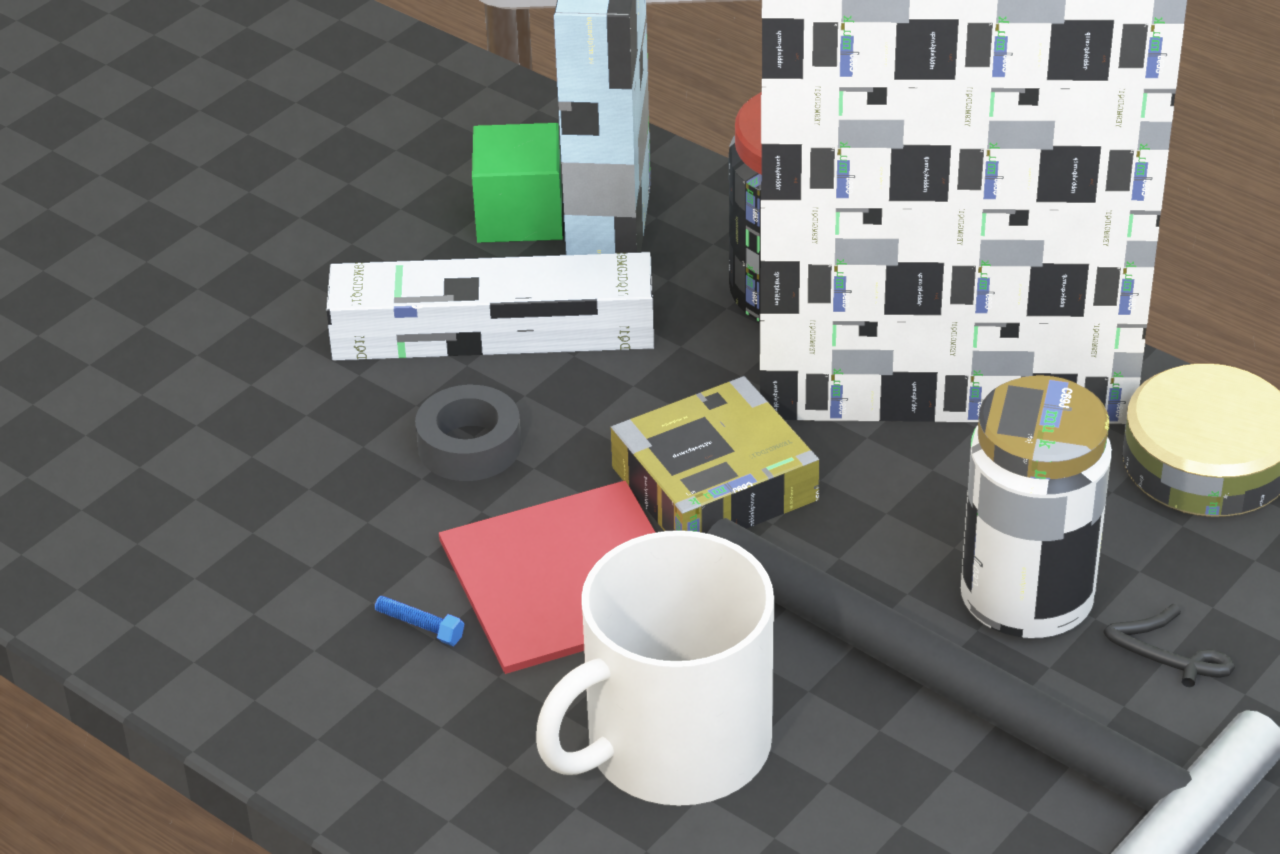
<question>Could you check which is nearer to the camera, the mug at (671, 705) or the box at (490, 306)?</question>
<answer>the mug</answer>
<question>From where this photo was taken, how far away is point (754, 65)? A rough figure will do.</question>
<answer>3.2 meters</answer>
<question>Let me know the depth of point (1172, 63). A rough figure will do.</question>
<answer>1.3 meters</answer>
<question>Give me the depth of point (210, 772). A rough figure will do.</question>
<answer>1.3 meters</answer>
<question>i need the depth for point (1157, 448)
A rough figure will do.</question>
<answer>1.4 meters</answer>
